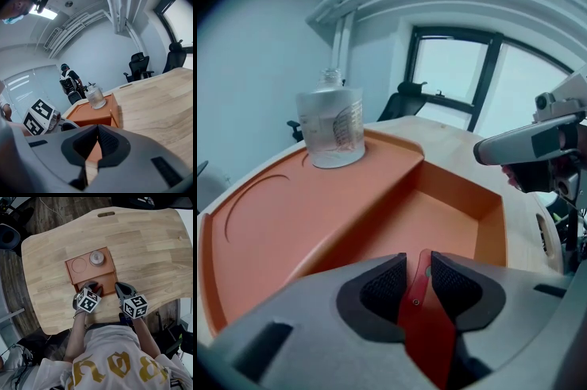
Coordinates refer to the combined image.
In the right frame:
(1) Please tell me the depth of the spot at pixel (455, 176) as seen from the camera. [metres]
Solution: approximately 0.140m
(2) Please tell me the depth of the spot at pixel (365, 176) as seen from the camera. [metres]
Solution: approximately 0.111m
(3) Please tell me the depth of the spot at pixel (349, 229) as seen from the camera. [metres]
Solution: approximately 0.077m
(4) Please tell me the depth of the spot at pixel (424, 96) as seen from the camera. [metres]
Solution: approximately 0.864m
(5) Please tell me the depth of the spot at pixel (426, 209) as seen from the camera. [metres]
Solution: approximately 0.171m
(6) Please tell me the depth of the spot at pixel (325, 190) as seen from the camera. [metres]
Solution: approximately 0.096m
